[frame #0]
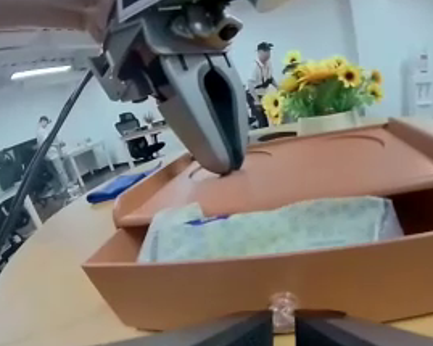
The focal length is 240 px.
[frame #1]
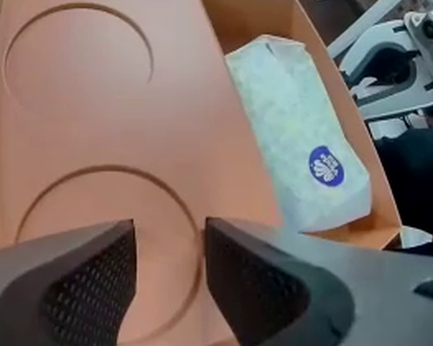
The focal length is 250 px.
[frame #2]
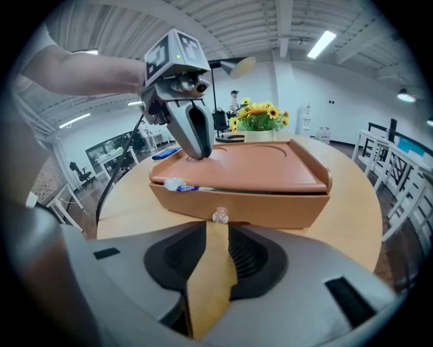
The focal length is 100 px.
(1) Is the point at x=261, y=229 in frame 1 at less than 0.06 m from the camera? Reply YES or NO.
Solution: NO
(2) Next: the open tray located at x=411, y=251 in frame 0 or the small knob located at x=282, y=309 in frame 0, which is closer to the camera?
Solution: Comparing how far the open tray located at x=411, y=251 in frame 0 and the small knob located at x=282, y=309 in frame 0 are from the camera, the nearer is the open tray.
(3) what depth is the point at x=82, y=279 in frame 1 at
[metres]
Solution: The depth of the point at x=82, y=279 in frame 1 is 0.079 m.
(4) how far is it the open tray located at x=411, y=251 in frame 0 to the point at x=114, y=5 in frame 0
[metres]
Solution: The direct distance between the open tray located at x=411, y=251 in frame 0 and the point at x=114, y=5 in frame 0 works out to 0.251 m.
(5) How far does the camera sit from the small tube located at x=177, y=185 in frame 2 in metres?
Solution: The depth of the small tube located at x=177, y=185 in frame 2 is 0.119 m.
